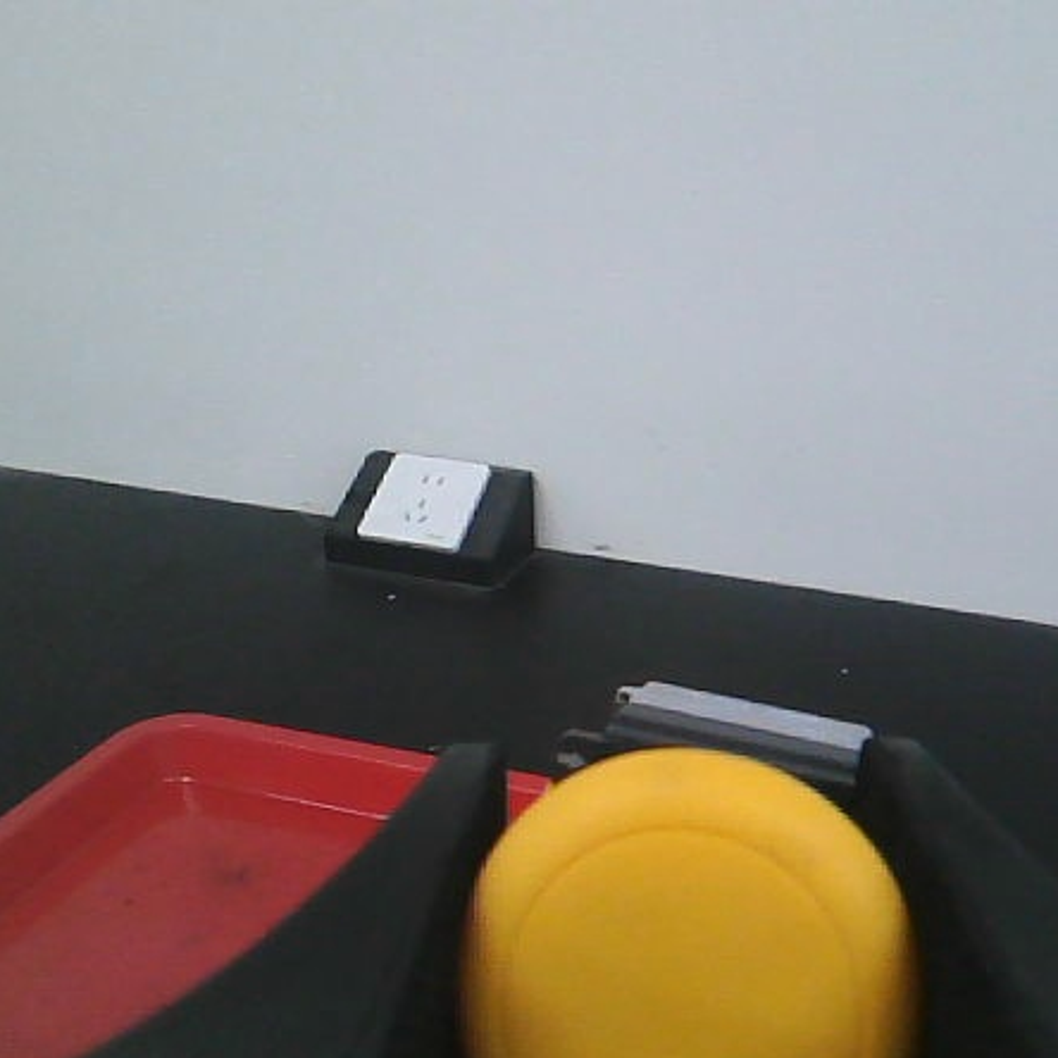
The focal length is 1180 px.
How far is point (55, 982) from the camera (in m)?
0.517
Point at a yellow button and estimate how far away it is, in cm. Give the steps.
Pixel: (689, 951)
Opposite edges: (468, 946), (911, 946)
Apparent size = 911 - 468 = 443 px
Real size ~ 3.7 cm
Depth = focal length * real size / apparent size = 1180 * 3.7 / 443 = 9.9 cm
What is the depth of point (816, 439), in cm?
89.7
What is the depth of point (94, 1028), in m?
0.494
